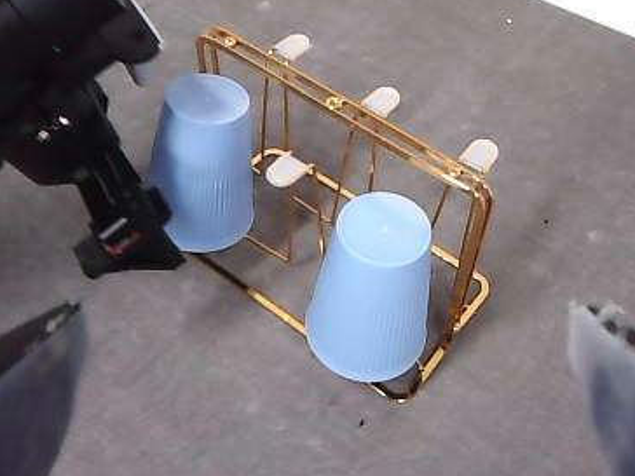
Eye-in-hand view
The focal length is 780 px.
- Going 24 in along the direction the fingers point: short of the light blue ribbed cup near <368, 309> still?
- no
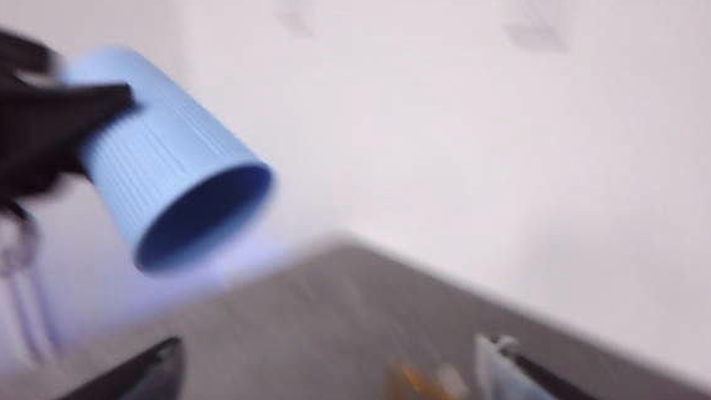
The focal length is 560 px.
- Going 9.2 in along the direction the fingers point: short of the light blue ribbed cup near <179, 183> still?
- no
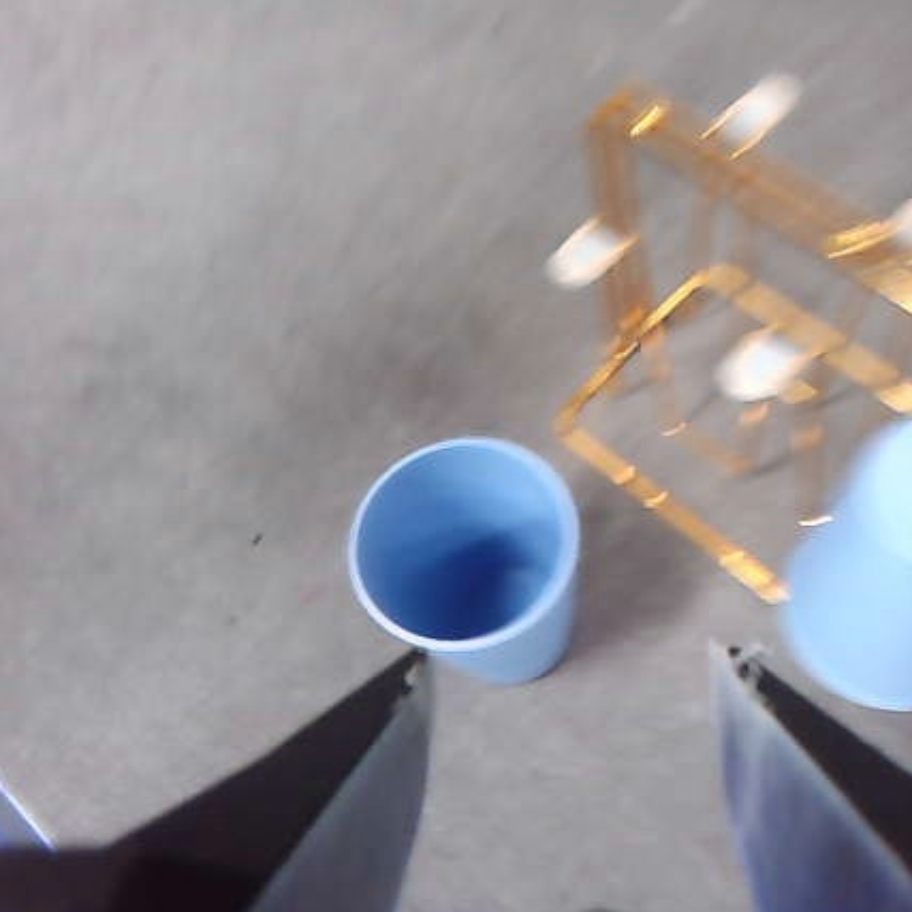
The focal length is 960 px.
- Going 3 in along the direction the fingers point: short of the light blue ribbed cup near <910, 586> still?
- yes
